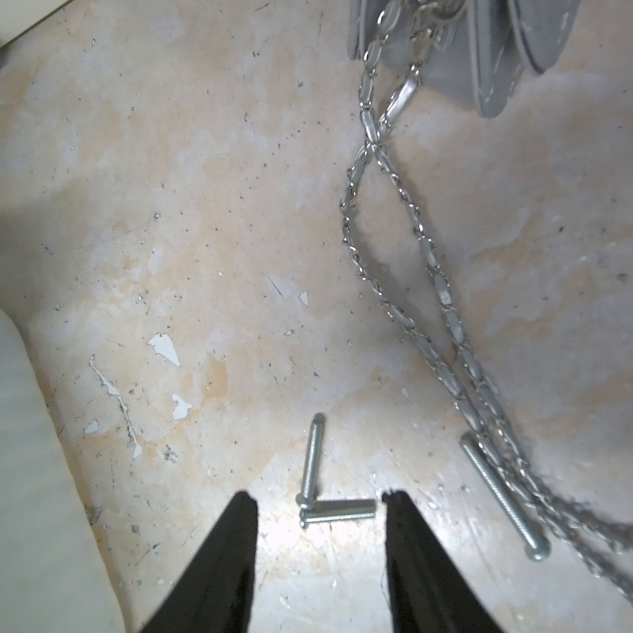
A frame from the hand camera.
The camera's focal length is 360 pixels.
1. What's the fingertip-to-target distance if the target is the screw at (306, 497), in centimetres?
5.9cm
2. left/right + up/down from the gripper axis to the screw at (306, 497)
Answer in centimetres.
right 0.2cm / down 4.4cm
